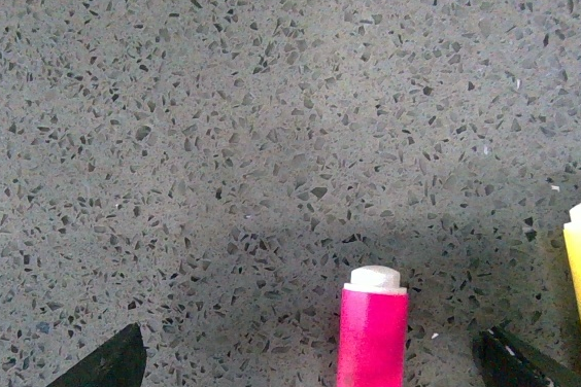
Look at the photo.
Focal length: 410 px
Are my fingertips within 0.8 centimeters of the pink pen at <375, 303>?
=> nope
